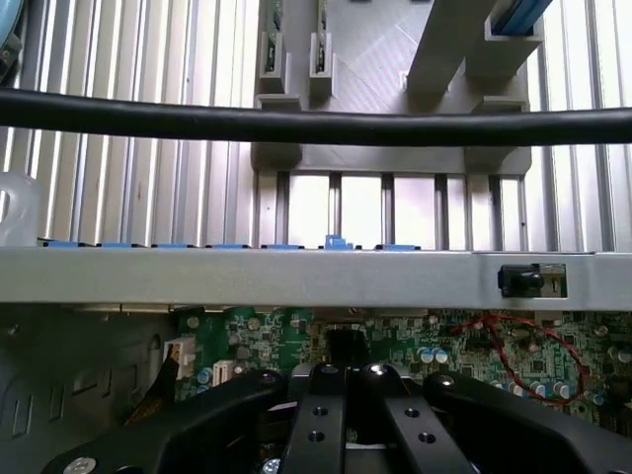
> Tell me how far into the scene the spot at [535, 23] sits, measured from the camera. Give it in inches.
Approx. 10.1 inches
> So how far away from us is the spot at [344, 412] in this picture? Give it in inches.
Approx. 3.6 inches
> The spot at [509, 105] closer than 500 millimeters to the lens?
Yes
